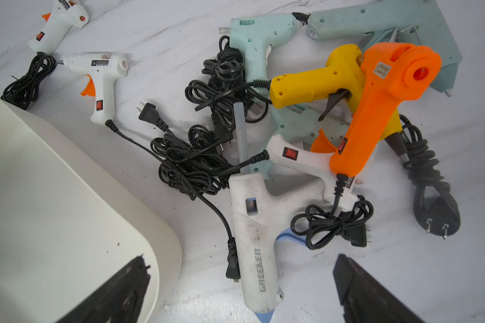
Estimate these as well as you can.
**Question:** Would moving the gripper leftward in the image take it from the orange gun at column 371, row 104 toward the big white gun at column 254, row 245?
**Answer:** yes

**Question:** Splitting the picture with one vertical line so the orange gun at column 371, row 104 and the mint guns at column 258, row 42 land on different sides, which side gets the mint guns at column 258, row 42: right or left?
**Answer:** left

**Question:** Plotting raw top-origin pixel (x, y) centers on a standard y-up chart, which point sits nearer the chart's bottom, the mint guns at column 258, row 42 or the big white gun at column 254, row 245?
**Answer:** the mint guns

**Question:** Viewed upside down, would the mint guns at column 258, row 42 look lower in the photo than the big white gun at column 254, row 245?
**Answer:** yes

